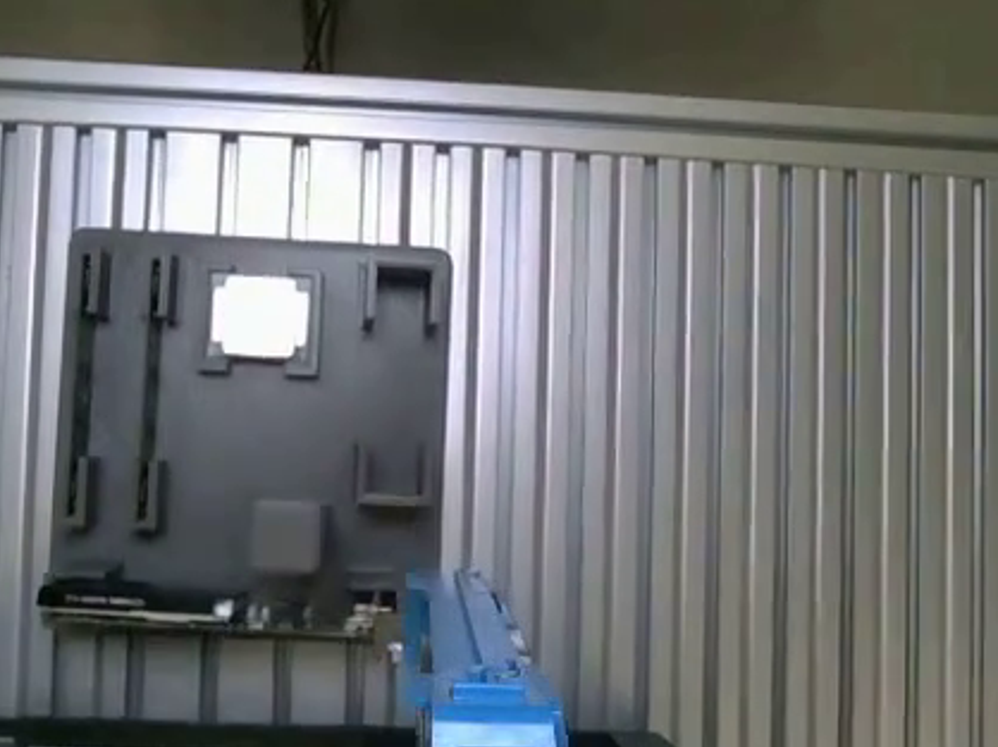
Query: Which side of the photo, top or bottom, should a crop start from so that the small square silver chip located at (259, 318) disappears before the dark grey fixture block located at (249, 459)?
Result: top
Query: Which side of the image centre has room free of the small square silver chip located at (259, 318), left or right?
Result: right
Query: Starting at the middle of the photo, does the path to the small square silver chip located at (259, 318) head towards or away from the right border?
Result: away from
